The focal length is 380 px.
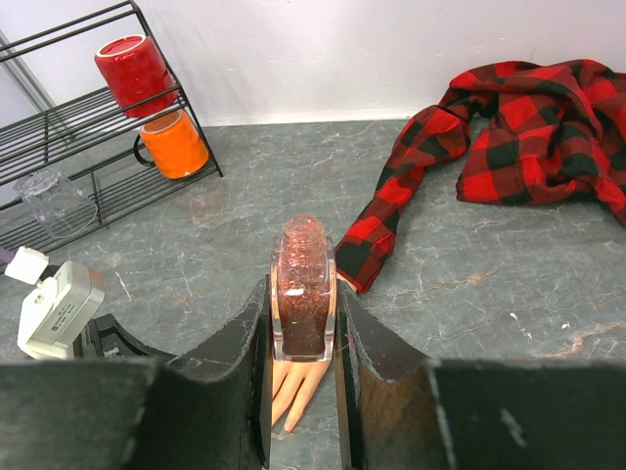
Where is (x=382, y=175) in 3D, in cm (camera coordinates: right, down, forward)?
(9.8, -8.2, 52.4)

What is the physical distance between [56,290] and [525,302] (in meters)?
0.42

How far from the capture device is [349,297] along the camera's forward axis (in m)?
0.13

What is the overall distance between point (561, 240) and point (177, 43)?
0.69 metres

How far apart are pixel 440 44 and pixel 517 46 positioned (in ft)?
0.37

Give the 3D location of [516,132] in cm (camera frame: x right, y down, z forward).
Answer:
(28.4, -14.3, 52.4)

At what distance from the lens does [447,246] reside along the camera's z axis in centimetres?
46.9

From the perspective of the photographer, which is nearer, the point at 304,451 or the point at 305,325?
the point at 305,325

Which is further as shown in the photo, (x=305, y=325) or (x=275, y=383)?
(x=275, y=383)

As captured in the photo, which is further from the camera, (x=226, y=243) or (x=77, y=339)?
(x=226, y=243)

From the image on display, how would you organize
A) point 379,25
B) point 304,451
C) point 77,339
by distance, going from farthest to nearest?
point 379,25 > point 304,451 > point 77,339

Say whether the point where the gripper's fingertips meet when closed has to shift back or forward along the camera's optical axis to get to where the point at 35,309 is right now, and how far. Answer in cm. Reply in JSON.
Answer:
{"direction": "forward", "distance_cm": 7.5}

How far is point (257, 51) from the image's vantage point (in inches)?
26.46

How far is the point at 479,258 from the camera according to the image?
0.45 m

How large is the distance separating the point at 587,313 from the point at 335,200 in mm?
329

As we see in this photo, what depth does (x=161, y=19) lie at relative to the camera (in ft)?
2.19

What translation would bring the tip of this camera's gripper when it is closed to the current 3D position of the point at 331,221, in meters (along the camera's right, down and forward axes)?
(0.030, -0.040, 0.385)

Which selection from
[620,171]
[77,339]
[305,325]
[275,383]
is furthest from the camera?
[620,171]

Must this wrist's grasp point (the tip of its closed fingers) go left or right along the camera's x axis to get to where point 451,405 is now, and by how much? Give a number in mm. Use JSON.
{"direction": "right", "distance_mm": 17}

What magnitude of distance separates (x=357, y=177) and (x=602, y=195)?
30.7 centimetres

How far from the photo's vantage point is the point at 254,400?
92 mm

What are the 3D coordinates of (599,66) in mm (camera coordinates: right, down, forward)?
(412, -243, 541)

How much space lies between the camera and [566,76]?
0.51 metres

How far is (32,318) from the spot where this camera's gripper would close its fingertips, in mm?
179

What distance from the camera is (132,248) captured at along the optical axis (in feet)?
1.89

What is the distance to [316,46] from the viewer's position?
2.112ft
